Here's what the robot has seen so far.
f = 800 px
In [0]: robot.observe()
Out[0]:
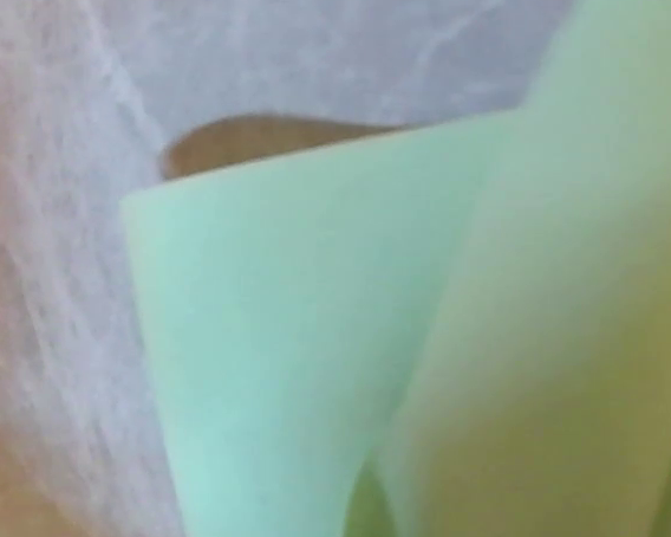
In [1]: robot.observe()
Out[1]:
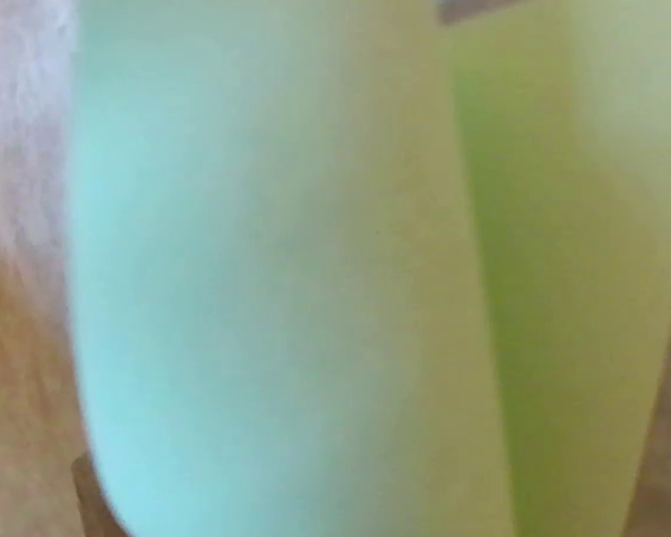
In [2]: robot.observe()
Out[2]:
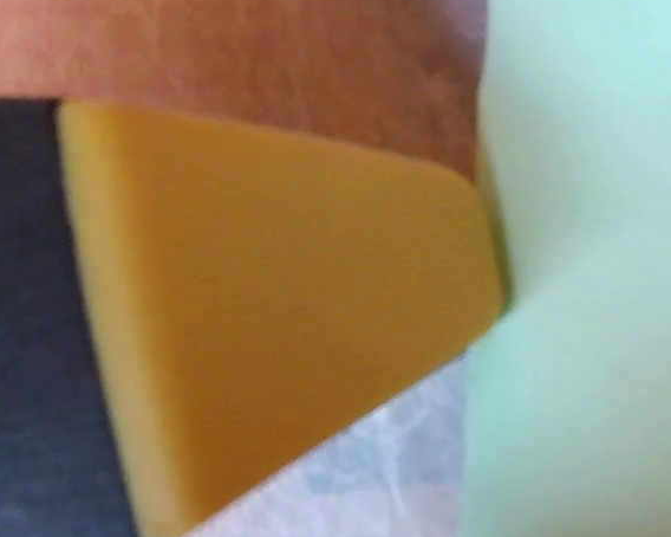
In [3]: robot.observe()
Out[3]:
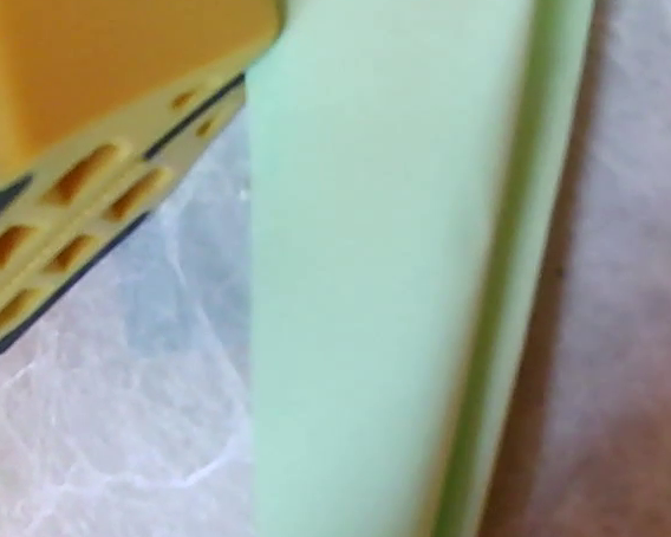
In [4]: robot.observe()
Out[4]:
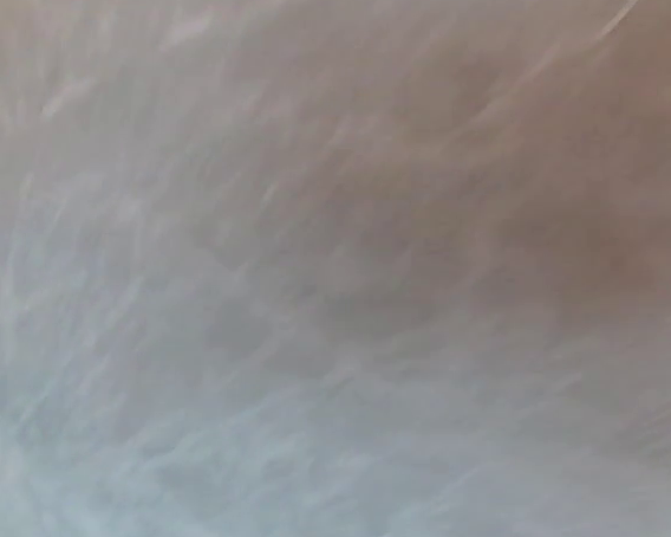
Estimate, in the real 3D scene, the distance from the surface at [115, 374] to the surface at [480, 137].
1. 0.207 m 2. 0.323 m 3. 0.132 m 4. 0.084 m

3.

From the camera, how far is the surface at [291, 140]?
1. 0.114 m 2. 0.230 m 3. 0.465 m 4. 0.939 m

2.

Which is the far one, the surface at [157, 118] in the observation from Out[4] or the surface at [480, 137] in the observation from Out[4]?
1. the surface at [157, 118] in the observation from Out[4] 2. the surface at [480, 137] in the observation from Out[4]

1.

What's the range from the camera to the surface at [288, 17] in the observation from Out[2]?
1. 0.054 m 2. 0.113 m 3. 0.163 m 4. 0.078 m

2.

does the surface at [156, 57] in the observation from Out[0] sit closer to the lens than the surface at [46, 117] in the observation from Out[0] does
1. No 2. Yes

2.

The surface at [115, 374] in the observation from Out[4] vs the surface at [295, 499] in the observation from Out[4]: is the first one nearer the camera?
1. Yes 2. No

2.

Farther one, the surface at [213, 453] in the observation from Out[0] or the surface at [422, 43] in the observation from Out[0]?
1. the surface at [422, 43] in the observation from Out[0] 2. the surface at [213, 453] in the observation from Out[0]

2.

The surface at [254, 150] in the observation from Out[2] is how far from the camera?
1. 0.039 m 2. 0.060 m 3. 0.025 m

2.

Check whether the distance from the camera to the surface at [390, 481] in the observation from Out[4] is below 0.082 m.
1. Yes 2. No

2.

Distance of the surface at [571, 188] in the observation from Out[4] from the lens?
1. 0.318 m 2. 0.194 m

2.

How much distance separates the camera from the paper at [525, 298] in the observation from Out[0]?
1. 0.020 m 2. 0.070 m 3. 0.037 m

2.

